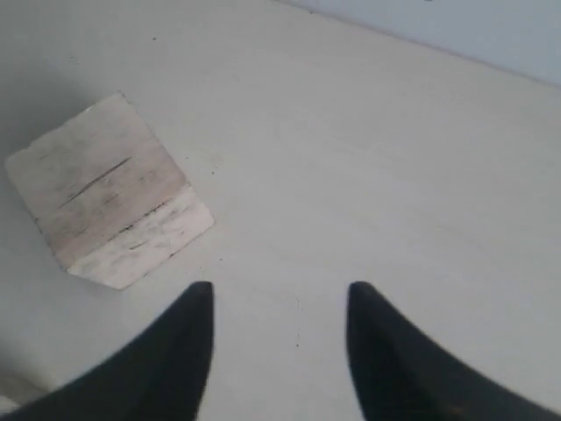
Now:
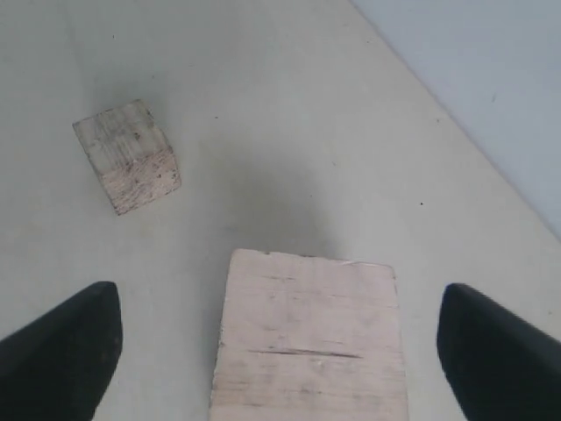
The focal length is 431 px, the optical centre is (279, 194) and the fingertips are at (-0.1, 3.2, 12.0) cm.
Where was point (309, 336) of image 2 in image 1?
[90, 171]
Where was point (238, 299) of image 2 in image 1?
[28, 186]
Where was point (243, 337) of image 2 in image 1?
[46, 205]
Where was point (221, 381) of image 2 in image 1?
[51, 238]
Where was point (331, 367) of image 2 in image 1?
[115, 176]
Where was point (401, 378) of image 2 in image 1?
[162, 149]
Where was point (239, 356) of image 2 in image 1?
[52, 216]
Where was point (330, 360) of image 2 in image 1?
[112, 173]
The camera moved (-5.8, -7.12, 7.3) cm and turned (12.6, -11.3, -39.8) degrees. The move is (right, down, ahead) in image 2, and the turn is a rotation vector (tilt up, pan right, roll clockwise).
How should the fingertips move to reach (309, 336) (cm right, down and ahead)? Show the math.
Same point in image 1: (90, 171)
Lens distortion: small
With the camera's turn undone = (90, 171) rotated by (-12.6, 11.3, 39.8) degrees = (203, 177)
Shift in y = 177 - 336 = -159 px
Pixels from centre = 177 - 194 = -17 px
Depth = (focal length × move down - pixels from centre × move ahead) / shift = (431 × (-7.12) - (-17) × 7.3) / (-159) = (-3068.72 - (-124.1)) / (-159) = -2944.62 / (-159) = 18.5 cm
Right of the camera = (x - centre x) × depth / focal length = (309 - 279) × 18.5 / 431 = 1.3 cm
Down from the camera = (y - centre y) × depth / focal length = (336 - 194) × 18.5 / 431 = 6.1 cm
Offset = (right, down, depth) - fingertips = (1.3, 6.1, 18.5) - (-0.1, 3.2, 12.0) = (1.4, 2.9, 6.5) cm
Would the fingertips close on that exact spot? no
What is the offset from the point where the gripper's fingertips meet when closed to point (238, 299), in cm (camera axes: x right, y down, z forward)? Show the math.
Same point in image 1: (28, 186)
Lens distortion: small
With the camera's turn undone = (28, 186) rotated by (-12.6, 11.3, 39.8) degrees = (155, 153)
Shift in y = 153 - 299 = -146 px
Pixels from centre = 153 - 194 = -41 px
Depth = (focal length × move down - pixels from centre × move ahead) / shift = (431 × (-7.12) - (-41) × 7.3) / (-146) = (-3068.72 - (-299.3)) / (-146) = -2769.42 / (-146) = 19.0 cm
Right of the camera = (x - centre x) × depth / focal length = (238 - 279) × 19.0 / 431 = -1.8 cm
Down from the camera = (y - centre y) × depth / focal length = (299 - 194) × 19.0 / 431 = 4.6 cm
Offset = (right, down, depth) - fingertips = (-1.8, 4.6, 19.0) - (-0.1, 3.2, 12.0) = (-1.7, 1.4, 7.0) cm
Would the fingertips close on that exact spot? no
